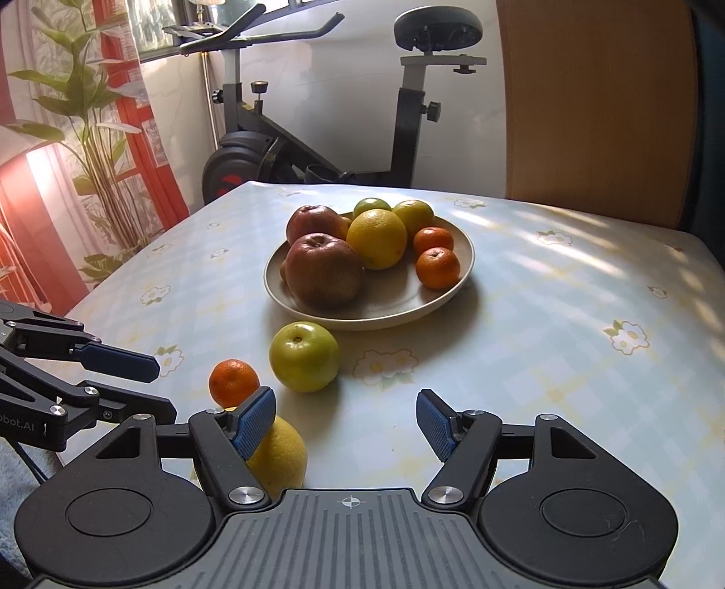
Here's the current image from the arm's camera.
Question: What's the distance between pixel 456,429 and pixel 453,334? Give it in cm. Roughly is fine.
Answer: 18 cm

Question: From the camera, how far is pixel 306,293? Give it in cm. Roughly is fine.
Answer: 28 cm

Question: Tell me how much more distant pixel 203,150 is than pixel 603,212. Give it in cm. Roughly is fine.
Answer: 86 cm

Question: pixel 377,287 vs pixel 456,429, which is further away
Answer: Pixel 377,287

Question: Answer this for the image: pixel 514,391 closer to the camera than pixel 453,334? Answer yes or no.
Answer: Yes

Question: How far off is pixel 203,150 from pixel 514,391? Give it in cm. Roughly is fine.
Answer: 153 cm

